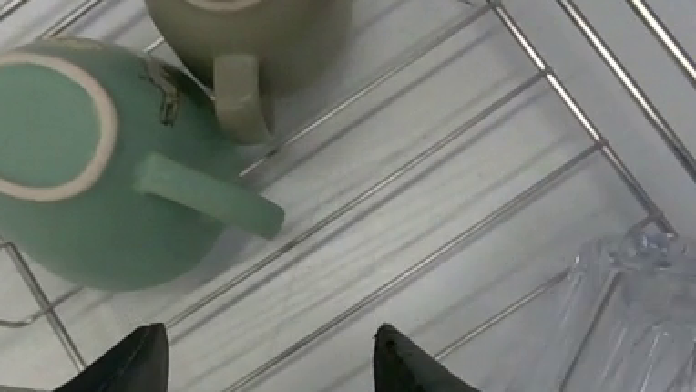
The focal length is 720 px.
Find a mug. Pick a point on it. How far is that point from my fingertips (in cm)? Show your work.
Where the fingertips would meet: pixel (266, 331), depth ≈ 14.9 cm
Mug: pixel (90, 150), depth ≈ 19.6 cm
Ahead = object depth - fingertip depth = 19.6 - 14.9 = 4.7 cm
Right of the fingertips ≈ -4.9 cm
Down from the fingertips ≈ -4.4 cm
Straight-line distance = sqrt(ahead^2 + right^2 + down^2) = sqrt(4.7^2 + (-4.9)^2 + (-4.4)^2) = 8.1 cm
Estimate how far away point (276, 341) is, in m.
0.273
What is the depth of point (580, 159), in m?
0.260
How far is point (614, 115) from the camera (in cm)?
26.0
